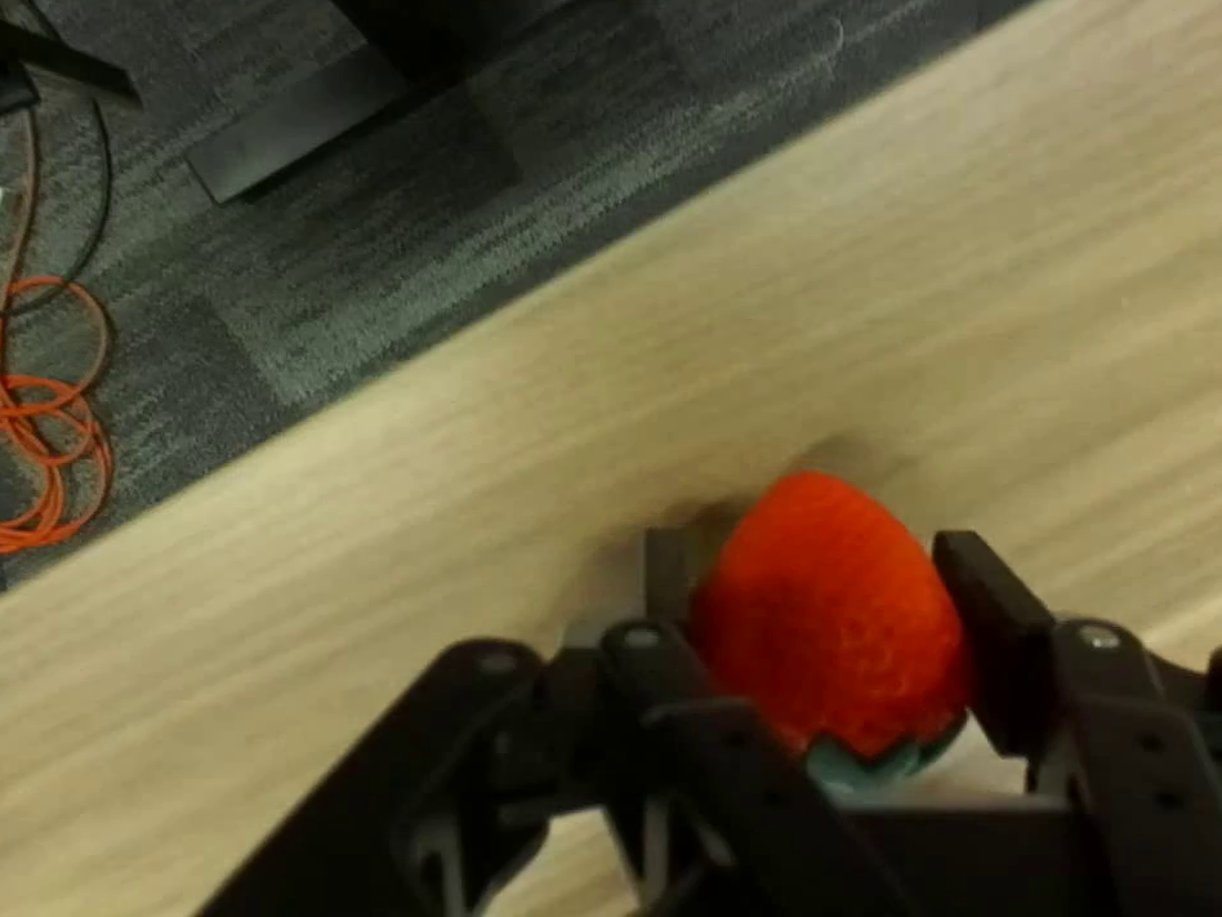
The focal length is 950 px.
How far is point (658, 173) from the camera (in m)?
1.206
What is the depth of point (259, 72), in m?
1.142
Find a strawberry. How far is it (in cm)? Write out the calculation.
Location: (837, 621)
Edge pixels: (732, 529), (953, 740)
Apparent size = √((953 - 732)² + (740 - 529)²) = 306 px
Physical size ≈ 4.8 cm
Distance from the camera = focal length · physical size / apparent size = 950 · 4.8 / 306 = 14.9 cm
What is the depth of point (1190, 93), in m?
0.175
